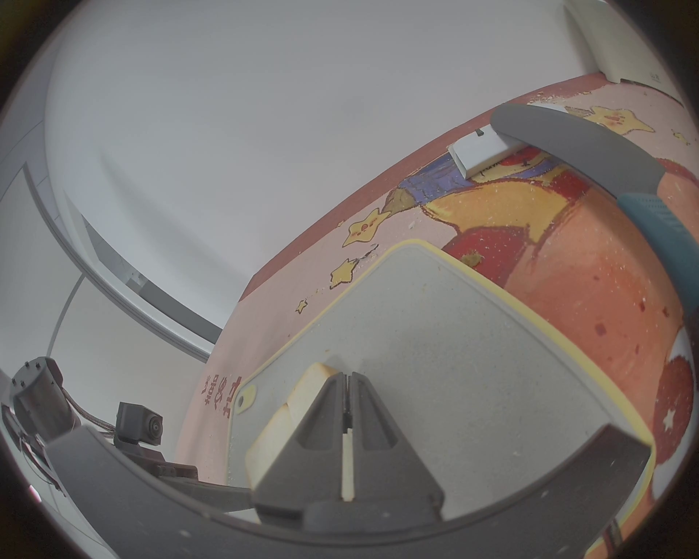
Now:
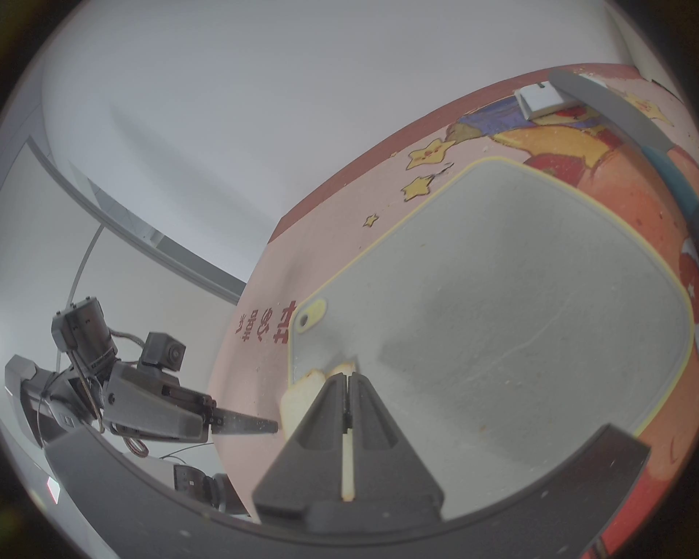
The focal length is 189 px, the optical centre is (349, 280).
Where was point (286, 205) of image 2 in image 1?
[256, 264]
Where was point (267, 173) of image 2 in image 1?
[236, 234]
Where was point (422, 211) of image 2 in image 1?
[336, 307]
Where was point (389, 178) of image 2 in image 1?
[327, 255]
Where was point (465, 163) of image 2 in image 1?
[389, 245]
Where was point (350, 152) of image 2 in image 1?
[309, 216]
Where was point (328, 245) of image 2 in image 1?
[271, 324]
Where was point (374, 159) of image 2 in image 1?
[326, 227]
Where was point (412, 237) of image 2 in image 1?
[322, 337]
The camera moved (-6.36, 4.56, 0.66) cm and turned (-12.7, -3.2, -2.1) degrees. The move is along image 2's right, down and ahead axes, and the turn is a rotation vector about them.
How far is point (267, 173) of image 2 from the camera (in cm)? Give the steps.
Same point in image 1: (236, 234)
Lens distortion: too large to triangulate
Estimated depth ~ 44.6 cm
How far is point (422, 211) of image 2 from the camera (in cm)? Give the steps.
Same point in image 1: (336, 307)
Lens distortion: small
Corrected for the turn = (336, 307) rotated by (12.7, 3.2, 2.1) degrees = (346, 265)
Parallax in x = 346 - 422 = -76 px
Pixels from centre = 346 - 349 = -3 px
Depth = (focal length * move right - pixels from centre * move ahead) / parallax = (189 * (-6.36) - (-3) * 0.66) / (-76) = (-1202.04 - (-1.98)) / (-76) = -1200.06 / (-76) = 15.8 cm
